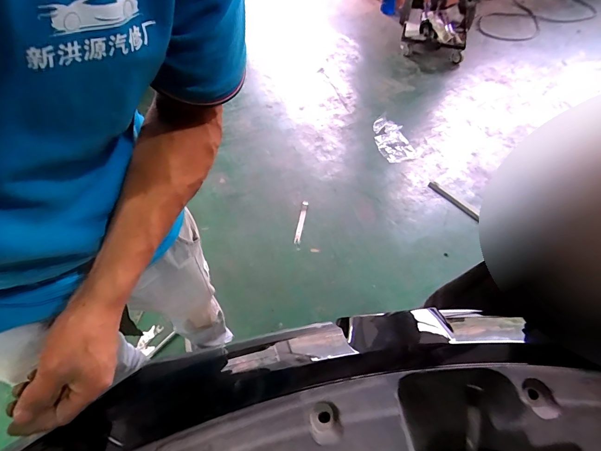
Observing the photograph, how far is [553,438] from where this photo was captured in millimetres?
316

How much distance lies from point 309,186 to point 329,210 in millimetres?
162

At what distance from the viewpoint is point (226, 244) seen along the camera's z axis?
1.445 meters

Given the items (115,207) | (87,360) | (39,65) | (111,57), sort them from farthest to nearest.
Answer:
1. (115,207)
2. (87,360)
3. (111,57)
4. (39,65)

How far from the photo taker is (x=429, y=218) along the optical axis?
4.847ft

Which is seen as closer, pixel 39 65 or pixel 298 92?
pixel 39 65

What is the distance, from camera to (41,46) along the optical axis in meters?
0.177

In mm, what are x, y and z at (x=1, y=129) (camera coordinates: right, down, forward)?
(-174, -56, 199)

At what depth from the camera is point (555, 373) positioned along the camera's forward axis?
357mm

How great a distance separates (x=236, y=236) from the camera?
1475mm

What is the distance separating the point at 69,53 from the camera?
7.52 inches

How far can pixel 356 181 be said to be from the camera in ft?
5.342

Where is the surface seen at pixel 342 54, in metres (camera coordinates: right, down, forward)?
(0.264, -1.061, 2.134)

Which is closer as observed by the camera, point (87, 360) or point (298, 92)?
point (87, 360)

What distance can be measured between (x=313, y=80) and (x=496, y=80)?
3.289 ft

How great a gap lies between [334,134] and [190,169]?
1494 millimetres

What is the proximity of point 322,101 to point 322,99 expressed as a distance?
5.2 cm

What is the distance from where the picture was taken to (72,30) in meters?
0.183

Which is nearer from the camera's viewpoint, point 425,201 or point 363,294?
point 363,294

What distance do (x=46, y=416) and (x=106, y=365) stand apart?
66 mm

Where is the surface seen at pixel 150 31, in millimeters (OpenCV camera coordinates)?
(-101, -131, 231)

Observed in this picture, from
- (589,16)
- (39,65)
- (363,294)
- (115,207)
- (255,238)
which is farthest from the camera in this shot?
(589,16)

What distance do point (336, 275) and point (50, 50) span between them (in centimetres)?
122.3
